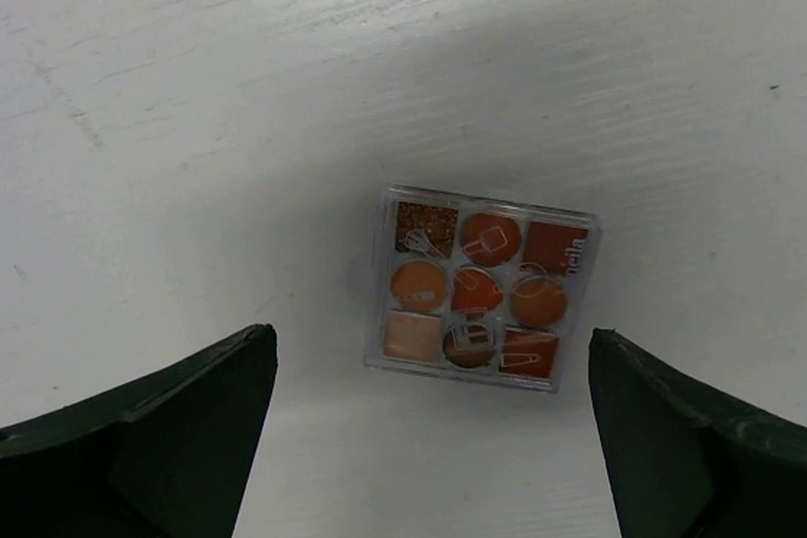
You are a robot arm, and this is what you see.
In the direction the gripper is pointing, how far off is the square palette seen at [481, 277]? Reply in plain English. The forward distance from the fingertips along the tool axis to the square palette seen at [481, 277] is 0.036 m.
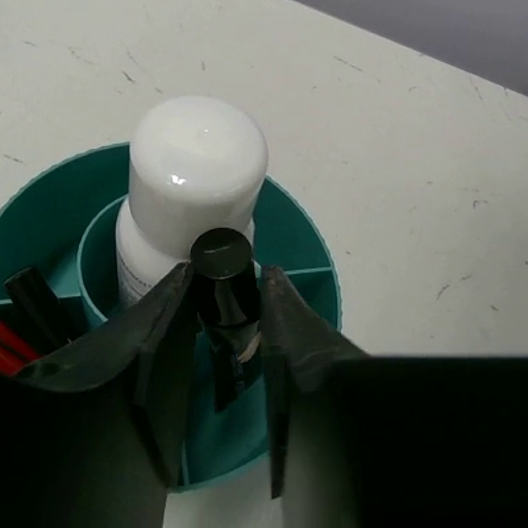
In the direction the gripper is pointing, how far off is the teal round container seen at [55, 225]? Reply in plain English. The forward distance from the fingertips along the tool axis to the teal round container seen at [55, 225] is 0.065 m.
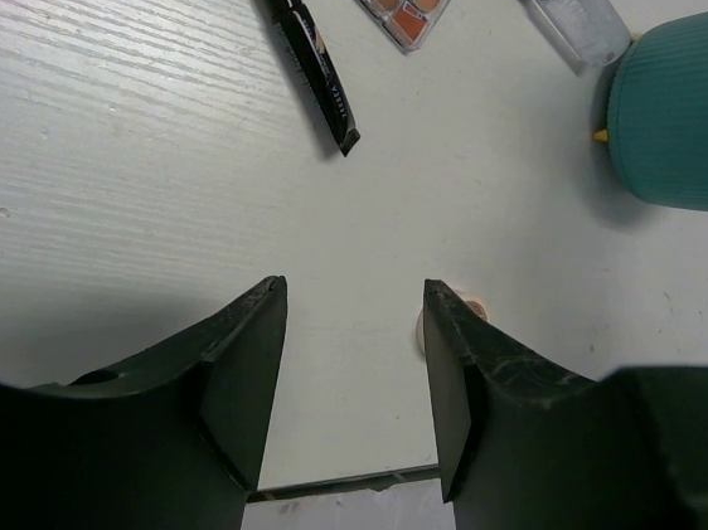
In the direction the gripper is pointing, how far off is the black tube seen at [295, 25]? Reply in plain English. The forward distance from the fingertips along the tool axis to the black tube seen at [295, 25] is 0.138 m.
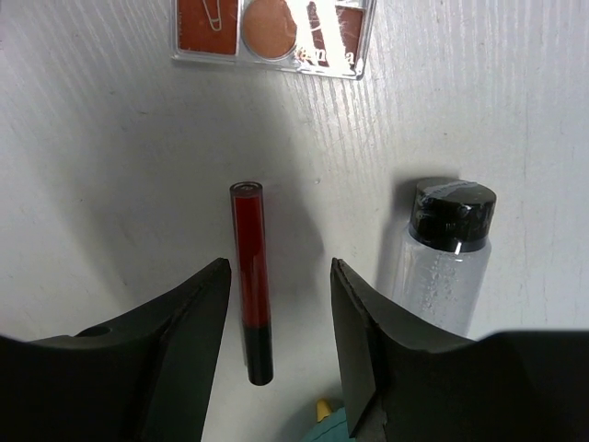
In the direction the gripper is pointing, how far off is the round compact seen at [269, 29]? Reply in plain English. The forward distance from the fingertips along the tool axis to the round compact seen at [269, 29] is 0.044 m.
